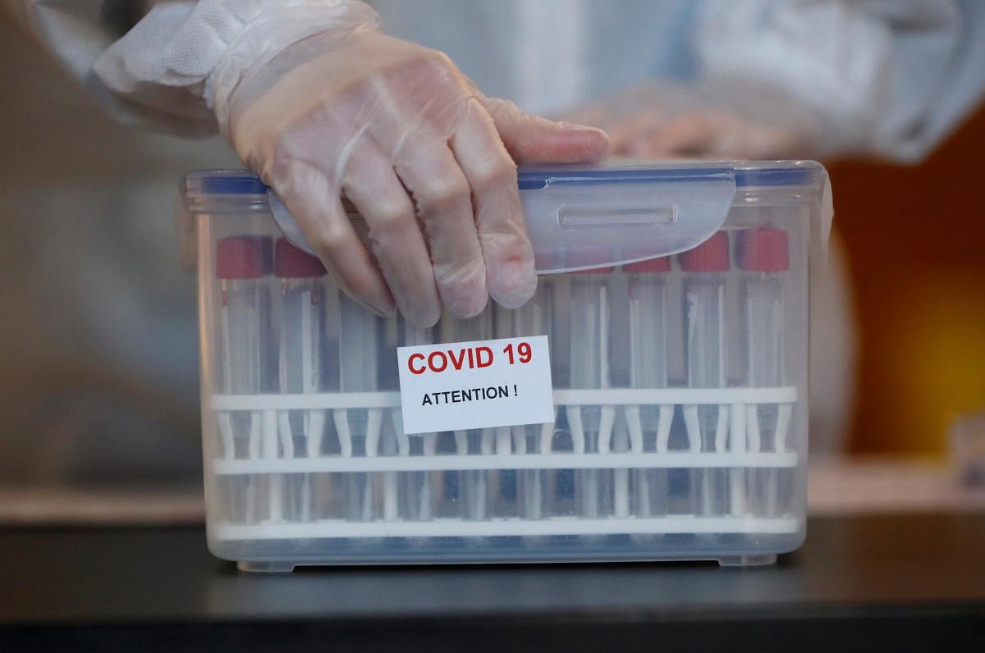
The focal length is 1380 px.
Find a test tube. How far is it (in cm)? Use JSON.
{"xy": [765, 343], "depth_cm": 51.0}
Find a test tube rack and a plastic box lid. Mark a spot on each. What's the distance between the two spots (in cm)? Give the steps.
Test tube rack: pixel (536, 460), depth ~ 50.9 cm
Plastic box lid: pixel (581, 205), depth ~ 50.3 cm
Offset across the image ~ 9.5 cm
Depth offset = 50.9 - 50.3 = 0.6 cm
Straight-line distance = sqrt(offset across the image**2 + depth offset**2) = sqrt(9.5**2 + 0.6**2) = 9.5 cm
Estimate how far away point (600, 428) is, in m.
0.510
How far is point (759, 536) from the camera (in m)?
0.516
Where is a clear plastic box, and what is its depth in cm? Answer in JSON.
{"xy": [620, 378], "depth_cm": 51.1}
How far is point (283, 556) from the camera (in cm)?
52.2
